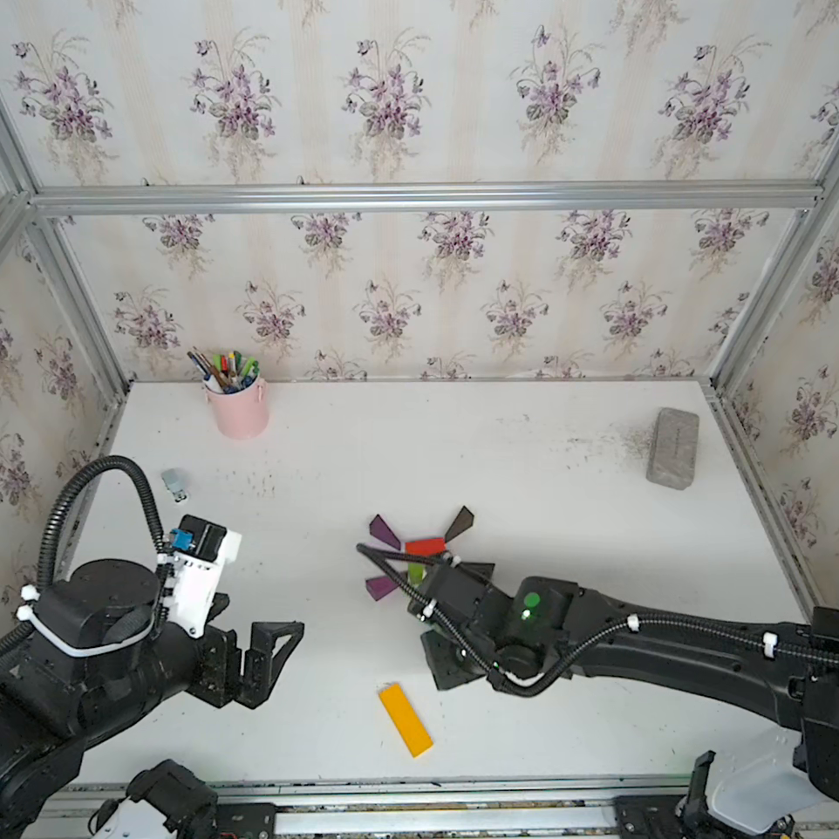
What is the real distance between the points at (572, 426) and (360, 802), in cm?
70.3
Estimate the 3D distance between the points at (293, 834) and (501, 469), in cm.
63.2
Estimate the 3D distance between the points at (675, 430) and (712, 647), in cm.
70.8
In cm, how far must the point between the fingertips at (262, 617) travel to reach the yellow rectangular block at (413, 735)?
32.9
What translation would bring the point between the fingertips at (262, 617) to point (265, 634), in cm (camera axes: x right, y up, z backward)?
2.5, 1.4, 9.9
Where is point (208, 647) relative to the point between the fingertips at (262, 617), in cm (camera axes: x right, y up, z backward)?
-2.0, 0.4, 10.2
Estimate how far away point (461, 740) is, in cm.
81.8
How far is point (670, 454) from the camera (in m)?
1.080
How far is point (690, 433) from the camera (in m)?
1.115
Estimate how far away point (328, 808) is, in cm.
77.8
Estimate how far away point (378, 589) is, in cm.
93.6
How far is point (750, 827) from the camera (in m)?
0.617
